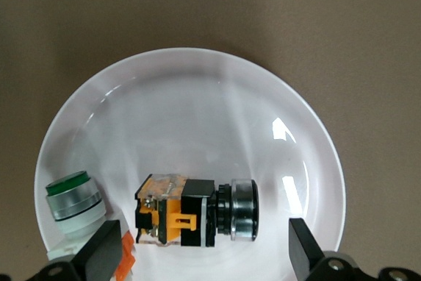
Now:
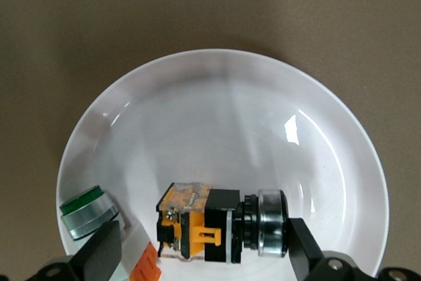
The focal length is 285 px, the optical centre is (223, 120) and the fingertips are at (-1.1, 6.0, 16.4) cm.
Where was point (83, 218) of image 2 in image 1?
[67, 201]
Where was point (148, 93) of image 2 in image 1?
[129, 86]
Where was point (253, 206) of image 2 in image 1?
[227, 194]
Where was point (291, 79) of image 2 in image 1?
[262, 80]
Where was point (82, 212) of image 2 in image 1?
[67, 195]
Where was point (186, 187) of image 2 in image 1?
[163, 178]
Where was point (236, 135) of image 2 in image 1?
[212, 130]
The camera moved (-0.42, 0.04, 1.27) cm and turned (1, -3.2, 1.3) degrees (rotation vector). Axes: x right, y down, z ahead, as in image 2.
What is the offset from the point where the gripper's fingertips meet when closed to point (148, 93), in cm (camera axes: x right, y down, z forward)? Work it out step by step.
In image 1: (129, 86)
Lens distortion: small
Without the rotation = (129, 86) rotated by (-1, 3.2, -1.3) degrees = (146, 93)
Parallax in x = 146 - 148 = -2 px, too small to triangulate
Depth by eye ≈ 16.1 cm
Right of the camera = (x - centre x) · depth / focal length = (148 - 223) · 16.1 / 285 = -4.2 cm
Down from the camera = (y - centre y) · depth / focal length = (93 - 120) · 16.1 / 285 = -1.5 cm
Offset = (right, down, depth) - fingertips = (-4.2, -1.5, 16.1) - (-1.1, 6.0, 16.4) = (-3.1, -7.5, -0.3) cm
Is that point where the fingertips would close? no
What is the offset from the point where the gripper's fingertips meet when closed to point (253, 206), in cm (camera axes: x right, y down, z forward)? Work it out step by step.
In image 1: (227, 194)
Lens distortion: small
Without the rotation = (227, 194) rotated by (-1, 3.2, -1.3) degrees = (245, 199)
Parallax in x = 245 - 253 = -8 px, too small to triangulate
Depth by eye ≈ 14.7 cm
Right of the camera = (x - centre x) · depth / focal length = (253 - 223) · 14.7 / 285 = 1.5 cm
Down from the camera = (y - centre y) · depth / focal length = (206 - 120) · 14.7 / 285 = 4.4 cm
Offset = (right, down, depth) - fingertips = (1.5, 4.4, 14.7) - (-1.1, 6.0, 16.4) = (2.6, -1.6, -1.7) cm
Is that point where the fingertips would close? maybe
